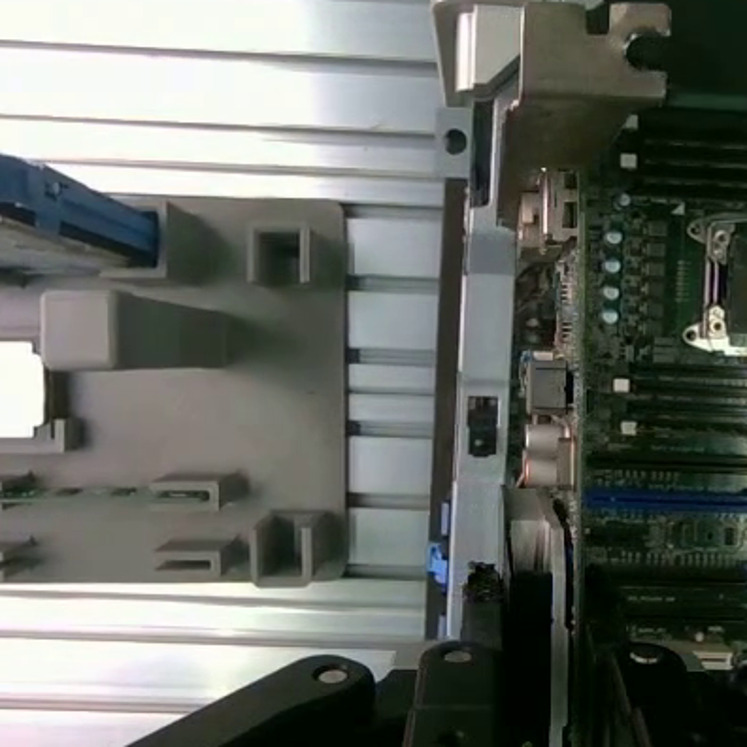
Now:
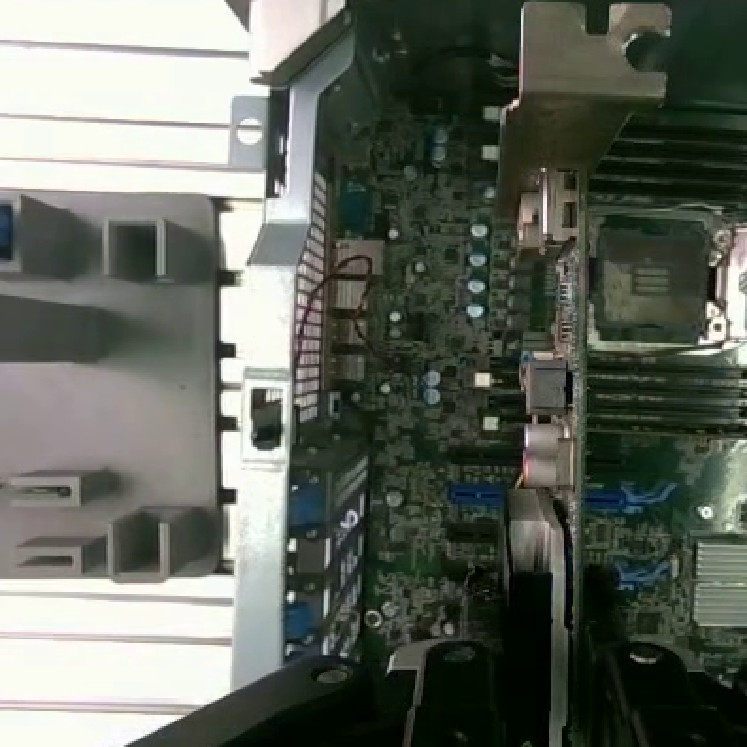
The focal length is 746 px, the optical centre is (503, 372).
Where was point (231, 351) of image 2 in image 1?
[356, 356]
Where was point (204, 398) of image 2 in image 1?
[333, 403]
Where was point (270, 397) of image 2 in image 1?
[490, 405]
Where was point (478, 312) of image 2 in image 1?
[613, 318]
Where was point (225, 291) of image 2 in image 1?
[352, 296]
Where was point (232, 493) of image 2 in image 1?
[359, 497]
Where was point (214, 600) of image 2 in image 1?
[341, 604]
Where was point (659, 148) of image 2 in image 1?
out of view
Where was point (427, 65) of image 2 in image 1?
hidden
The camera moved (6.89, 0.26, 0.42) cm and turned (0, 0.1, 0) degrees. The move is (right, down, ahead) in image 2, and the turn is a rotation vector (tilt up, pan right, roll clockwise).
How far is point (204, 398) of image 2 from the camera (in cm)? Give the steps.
In image 1: (333, 403)
Lens distortion: small
Without the rotation = (333, 403) rotated by (0, -0.1, 0) degrees = (332, 403)
Parallax in x = 332 - 204 = 128 px
Pixels from centre = 332 - 503 = -171 px
Depth = (focal length * move right - pixels from centre * move ahead) / parallax = (746 * 6.89 - (-171) * 0.42) / 128 = (5139.94 - (-71.82)) / 128 = 5211.76 / 128 = 40.7 cm
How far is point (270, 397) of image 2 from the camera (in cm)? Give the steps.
In image 1: (490, 405)
Lens distortion: small
Without the rotation = (490, 405) rotated by (0, -0.1, 0) degrees = (489, 405)
Parallax in x = 489 - 270 = 219 px
Pixels from centre = 489 - 503 = -14 px
Depth = (focal length * move right - pixels from centre * move ahead) / parallax = (746 * 6.89 - (-14) * 0.42) / 219 = (5139.94 - (-5.88)) / 219 = 5145.82 / 219 = 23.5 cm
